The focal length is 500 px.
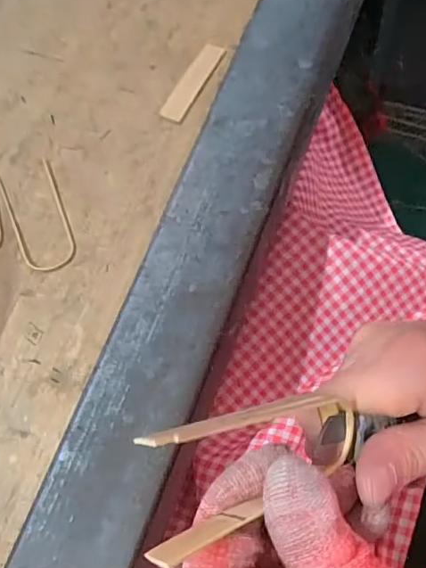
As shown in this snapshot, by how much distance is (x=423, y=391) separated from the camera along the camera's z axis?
15.6cm

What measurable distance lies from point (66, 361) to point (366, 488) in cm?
17.9

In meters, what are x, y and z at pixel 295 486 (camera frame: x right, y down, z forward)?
(0.023, 0.057, 0.131)

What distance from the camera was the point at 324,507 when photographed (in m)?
0.131

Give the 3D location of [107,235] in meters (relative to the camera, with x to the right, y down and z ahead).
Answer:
(-0.060, -0.025, 0.302)

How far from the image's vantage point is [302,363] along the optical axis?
361mm

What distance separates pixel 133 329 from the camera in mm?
270

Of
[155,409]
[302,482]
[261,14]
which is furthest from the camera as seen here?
[261,14]

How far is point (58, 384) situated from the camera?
263mm

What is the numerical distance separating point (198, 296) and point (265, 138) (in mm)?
109

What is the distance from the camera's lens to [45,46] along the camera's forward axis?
0.369 metres

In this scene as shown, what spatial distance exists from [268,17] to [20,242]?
219 millimetres

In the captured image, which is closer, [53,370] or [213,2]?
[53,370]

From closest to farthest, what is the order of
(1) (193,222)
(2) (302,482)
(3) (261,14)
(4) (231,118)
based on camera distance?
1. (2) (302,482)
2. (1) (193,222)
3. (4) (231,118)
4. (3) (261,14)

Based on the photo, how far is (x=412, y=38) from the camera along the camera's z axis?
100.3 cm

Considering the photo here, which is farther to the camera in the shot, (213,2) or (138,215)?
(213,2)

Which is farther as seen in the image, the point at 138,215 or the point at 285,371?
the point at 285,371

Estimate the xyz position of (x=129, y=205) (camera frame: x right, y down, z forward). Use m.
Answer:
(-0.048, -0.043, 0.310)

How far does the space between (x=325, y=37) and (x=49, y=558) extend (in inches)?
13.55

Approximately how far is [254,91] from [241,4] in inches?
3.01

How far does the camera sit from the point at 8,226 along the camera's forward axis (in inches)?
12.24

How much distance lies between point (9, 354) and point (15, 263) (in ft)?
0.178

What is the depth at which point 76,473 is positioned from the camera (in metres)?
0.236
